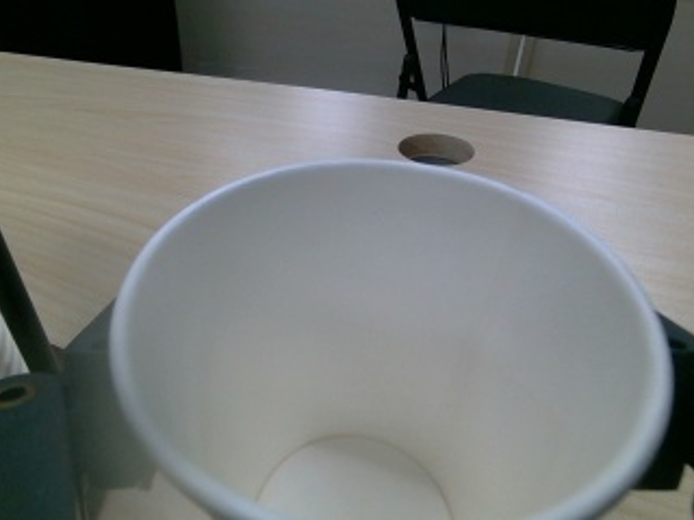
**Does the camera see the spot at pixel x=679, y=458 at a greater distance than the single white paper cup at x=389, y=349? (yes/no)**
No

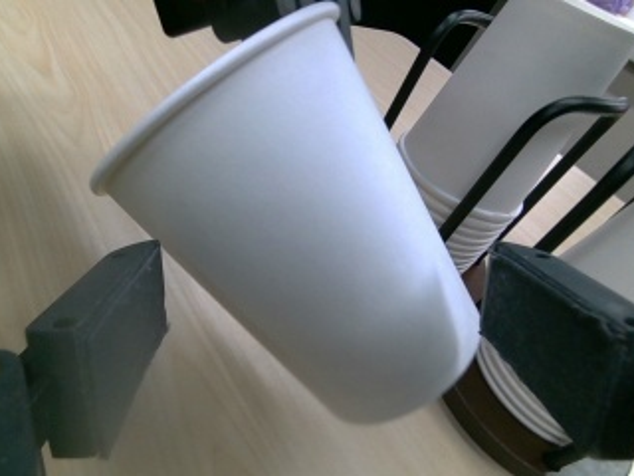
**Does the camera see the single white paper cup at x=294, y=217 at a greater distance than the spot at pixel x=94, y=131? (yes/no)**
No

